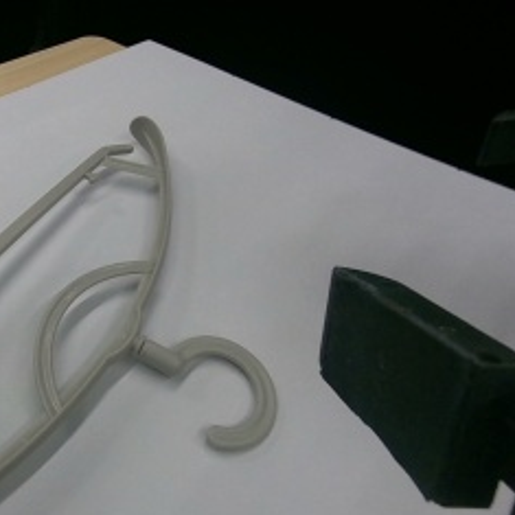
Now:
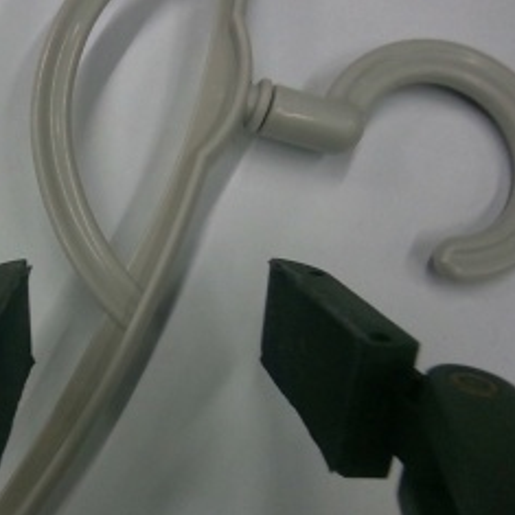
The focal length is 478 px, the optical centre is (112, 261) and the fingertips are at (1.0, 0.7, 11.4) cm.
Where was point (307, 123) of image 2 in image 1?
[159, 357]
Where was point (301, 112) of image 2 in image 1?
[156, 351]
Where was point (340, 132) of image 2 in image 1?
[173, 365]
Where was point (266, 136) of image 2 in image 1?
[141, 360]
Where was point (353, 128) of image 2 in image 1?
[179, 364]
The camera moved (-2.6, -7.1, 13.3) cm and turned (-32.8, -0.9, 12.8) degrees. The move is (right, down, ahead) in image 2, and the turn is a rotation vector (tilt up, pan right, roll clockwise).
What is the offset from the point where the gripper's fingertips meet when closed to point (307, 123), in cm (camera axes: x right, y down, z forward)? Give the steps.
In image 1: (159, 357)
Lens distortion: small
With the camera's turn undone = (159, 357) rotated by (32.8, 0.9, -12.8) degrees = (159, 60)
Shift in x = 159 - 307 = -148 px
Pixels from centre = 159 - 112 = 47 px
Depth = (focal length * move right - pixels from centre * move ahead) / shift = (478 * (-2.6) - 47 * 13.3) / (-148) = (-1242.8 - 625.1) / (-148) = -1867.9 / (-148) = 12.6 cm
Right of the camera = (x - centre x) * depth / focal length = (307 - 112) * 12.6 / 478 = 5.1 cm
Down from the camera = (y - centre y) * depth / focal length = (123 - 261) * 12.6 / 478 = -3.6 cm
From the fingertips = (right, down, depth) - fingertips = (5.1, -3.6, 12.6) - (1.0, 0.7, 11.4) = (4.1, -4.3, 1.2) cm
Would closing now pinch that exact spot? no
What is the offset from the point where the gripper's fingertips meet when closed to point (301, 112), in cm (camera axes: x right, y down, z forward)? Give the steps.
In image 1: (156, 351)
Lens distortion: small
With the camera's turn undone = (156, 351) rotated by (32.8, 0.9, -12.8) degrees = (154, 55)
Shift in x = 154 - 301 = -147 px
Pixels from centre = 154 - 112 = 42 px
Depth = (focal length * move right - pixels from centre * move ahead) / shift = (478 * (-2.6) - 42 * 13.3) / (-147) = (-1242.8 - 558.6) / (-147) = -1801.4 / (-147) = 12.3 cm
Right of the camera = (x - centre x) * depth / focal length = (301 - 112) * 12.3 / 478 = 4.9 cm
Down from the camera = (y - centre y) * depth / focal length = (112 - 261) * 12.3 / 478 = -3.8 cm
From the fingertips = (right, down, depth) - fingertips = (4.9, -3.8, 12.3) - (1.0, 0.7, 11.4) = (3.9, -4.5, 0.9) cm
Would closing now pinch that exact spot? no
